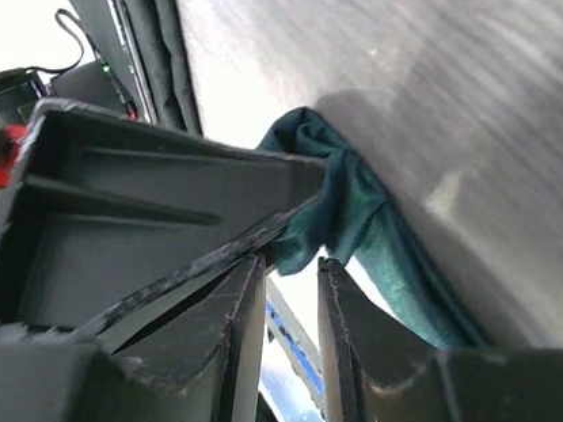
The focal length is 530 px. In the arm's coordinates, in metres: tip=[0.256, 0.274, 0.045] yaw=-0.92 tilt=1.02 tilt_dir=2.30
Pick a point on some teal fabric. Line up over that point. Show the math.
Teal fabric: pixel (354, 217)
Going straight down, the gripper lands at: (359, 228)
Offset right in the image ≈ -0.002 m
Offset up in the image ≈ 0.003 m
Image right, in the arm's axes = (cos(yaw), sin(yaw)) = (cos(-0.92), sin(-0.92)) = (0.606, -0.796)
Image up, in the arm's axes = (-sin(yaw), cos(yaw)) = (0.796, 0.606)
Move = offset right · image right + offset up · image up = -0.002 · (0.606, -0.796) + 0.003 · (0.796, 0.606) = (0.001, 0.003) m
Target = tip + move = (0.256, 0.274) + (0.001, 0.003) = (0.257, 0.277) m
Distance to move = √(0.001² + 0.003²) = 0.003 m
Lined up before moving (within 0.02 m)? 0.003 < 0.02, so yes
